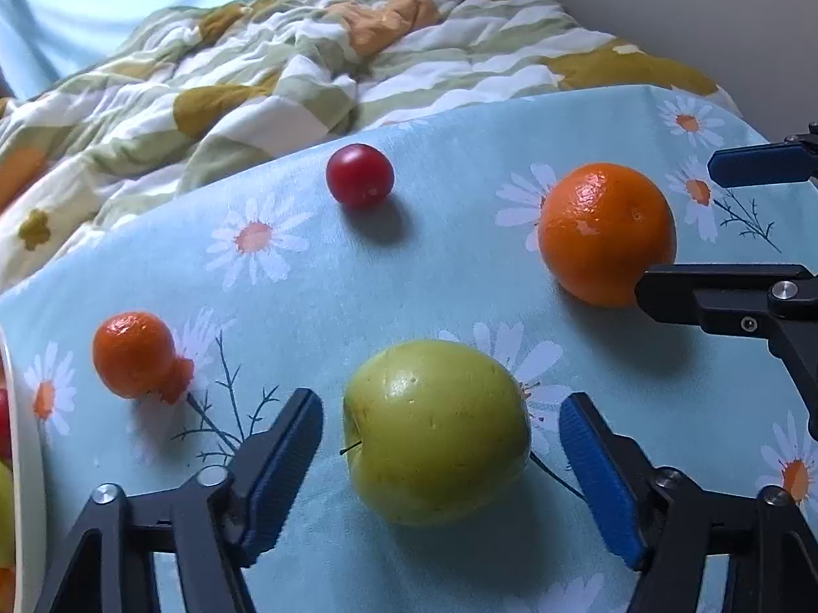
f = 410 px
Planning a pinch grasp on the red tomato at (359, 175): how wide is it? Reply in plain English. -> About 1.2 in, judging by the image.
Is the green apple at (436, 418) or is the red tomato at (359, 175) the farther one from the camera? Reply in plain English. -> The red tomato, by depth.
